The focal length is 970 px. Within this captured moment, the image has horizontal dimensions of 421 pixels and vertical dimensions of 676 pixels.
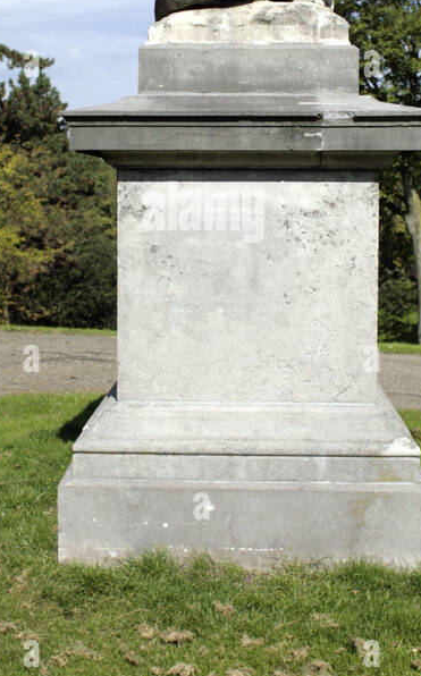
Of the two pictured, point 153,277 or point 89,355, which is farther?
point 89,355

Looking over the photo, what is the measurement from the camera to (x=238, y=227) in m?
4.68

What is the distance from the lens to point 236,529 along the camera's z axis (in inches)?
180

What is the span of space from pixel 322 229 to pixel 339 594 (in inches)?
66.2

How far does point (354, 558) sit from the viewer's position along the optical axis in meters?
4.55

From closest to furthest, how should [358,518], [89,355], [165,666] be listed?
[165,666]
[358,518]
[89,355]

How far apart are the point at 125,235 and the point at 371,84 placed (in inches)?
715

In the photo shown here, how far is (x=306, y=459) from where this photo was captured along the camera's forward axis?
4.58m

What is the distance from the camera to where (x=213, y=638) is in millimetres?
4017

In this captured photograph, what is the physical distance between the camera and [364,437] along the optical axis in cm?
464

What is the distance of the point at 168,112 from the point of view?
4.42 metres

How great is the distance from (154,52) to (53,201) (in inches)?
1301

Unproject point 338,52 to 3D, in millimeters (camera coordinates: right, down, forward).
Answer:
(641, -1427, 4747)

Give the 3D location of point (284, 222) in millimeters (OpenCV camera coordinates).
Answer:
(359, -562, 4677)

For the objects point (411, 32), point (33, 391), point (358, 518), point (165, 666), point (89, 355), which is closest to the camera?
point (165, 666)

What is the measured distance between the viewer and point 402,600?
427cm

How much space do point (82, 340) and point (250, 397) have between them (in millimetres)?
11142

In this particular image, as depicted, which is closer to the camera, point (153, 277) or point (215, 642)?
point (215, 642)

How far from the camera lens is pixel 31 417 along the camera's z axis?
8.34 metres

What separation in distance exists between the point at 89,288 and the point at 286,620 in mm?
30240

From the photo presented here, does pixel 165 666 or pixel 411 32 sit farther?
pixel 411 32

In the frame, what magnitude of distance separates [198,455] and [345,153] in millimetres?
1571

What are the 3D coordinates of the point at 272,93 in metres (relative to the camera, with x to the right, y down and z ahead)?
(0.31, -1.21, 4.71)
